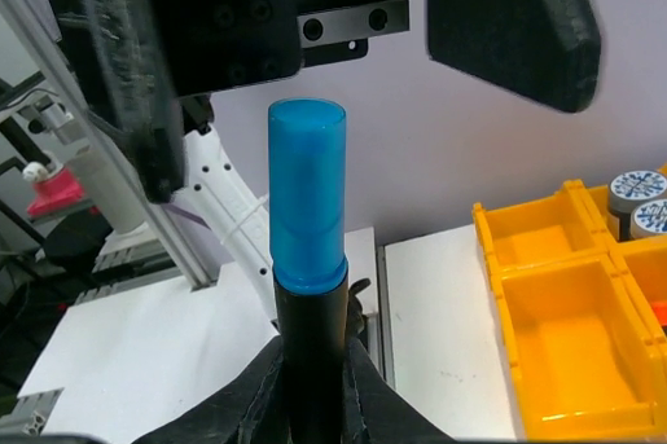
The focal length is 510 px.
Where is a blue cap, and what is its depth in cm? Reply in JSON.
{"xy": [306, 128], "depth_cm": 9.0}
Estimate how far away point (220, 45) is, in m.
0.14
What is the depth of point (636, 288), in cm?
47.6
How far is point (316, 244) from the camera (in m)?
0.10
